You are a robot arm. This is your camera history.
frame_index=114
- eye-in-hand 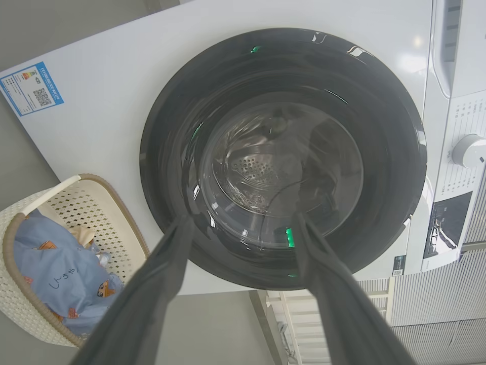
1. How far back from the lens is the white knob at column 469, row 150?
378 millimetres
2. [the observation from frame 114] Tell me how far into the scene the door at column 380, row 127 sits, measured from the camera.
359 millimetres
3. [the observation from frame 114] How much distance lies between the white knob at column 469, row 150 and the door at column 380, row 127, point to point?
162 millimetres
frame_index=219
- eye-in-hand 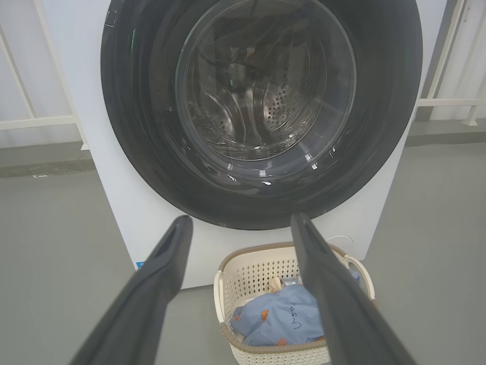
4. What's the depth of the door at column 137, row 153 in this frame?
378 millimetres
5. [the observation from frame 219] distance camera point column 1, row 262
706 millimetres
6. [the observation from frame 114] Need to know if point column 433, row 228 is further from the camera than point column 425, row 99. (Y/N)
Y
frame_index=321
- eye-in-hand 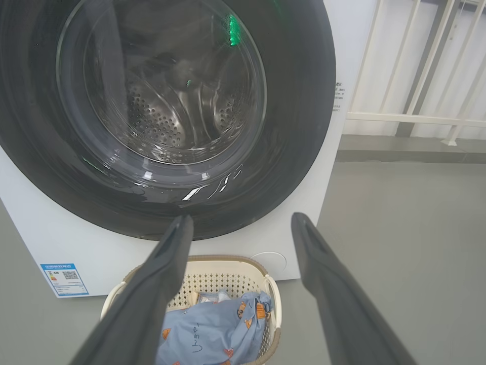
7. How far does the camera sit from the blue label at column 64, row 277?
518 millimetres
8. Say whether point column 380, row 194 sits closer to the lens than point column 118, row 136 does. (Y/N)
N
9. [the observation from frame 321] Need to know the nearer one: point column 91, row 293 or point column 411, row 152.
Point column 91, row 293
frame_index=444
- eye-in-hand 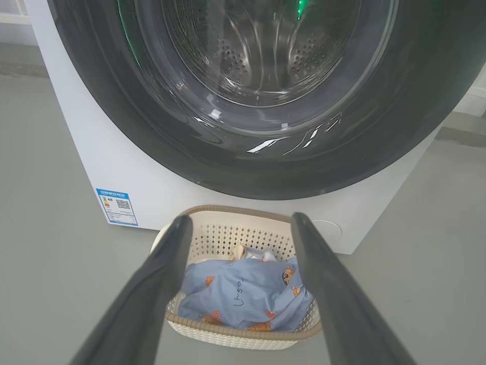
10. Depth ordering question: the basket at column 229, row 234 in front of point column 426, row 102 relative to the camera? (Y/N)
N
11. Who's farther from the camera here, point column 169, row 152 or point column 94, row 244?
Point column 94, row 244
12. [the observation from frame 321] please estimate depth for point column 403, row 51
1156 millimetres
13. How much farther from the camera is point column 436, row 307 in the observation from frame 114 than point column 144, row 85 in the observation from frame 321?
1090 millimetres
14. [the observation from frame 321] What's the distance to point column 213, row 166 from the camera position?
447 millimetres
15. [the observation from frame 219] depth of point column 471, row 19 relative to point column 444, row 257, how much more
425 millimetres
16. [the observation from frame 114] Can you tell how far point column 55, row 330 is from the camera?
347 millimetres
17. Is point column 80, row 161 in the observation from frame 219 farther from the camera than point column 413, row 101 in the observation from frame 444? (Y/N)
Y
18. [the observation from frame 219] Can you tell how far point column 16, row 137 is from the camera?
1054 millimetres
